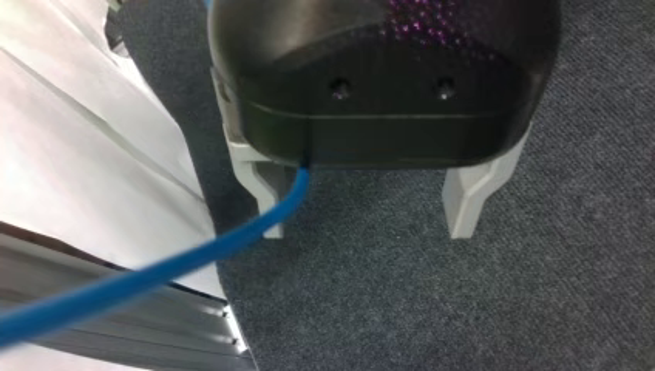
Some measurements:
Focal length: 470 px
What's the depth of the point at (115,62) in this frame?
About 69.7 cm
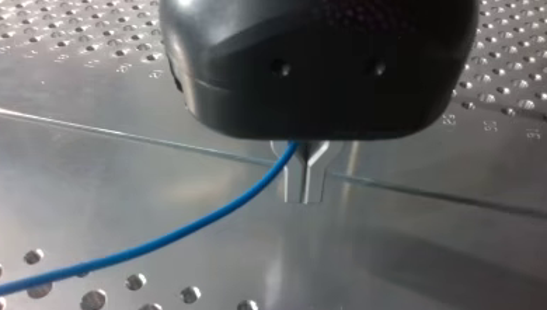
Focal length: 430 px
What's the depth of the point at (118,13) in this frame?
About 30.0 cm
